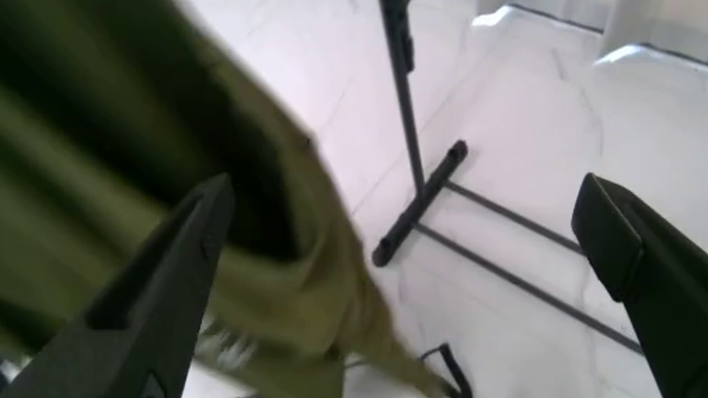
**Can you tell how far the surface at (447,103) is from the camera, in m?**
1.32 meters

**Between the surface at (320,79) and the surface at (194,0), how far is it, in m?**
0.77 meters

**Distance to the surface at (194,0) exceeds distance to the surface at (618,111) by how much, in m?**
0.65 meters

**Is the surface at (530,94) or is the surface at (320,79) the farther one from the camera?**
the surface at (320,79)

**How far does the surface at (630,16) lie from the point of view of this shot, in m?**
1.17 meters

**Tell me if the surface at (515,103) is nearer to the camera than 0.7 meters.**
no

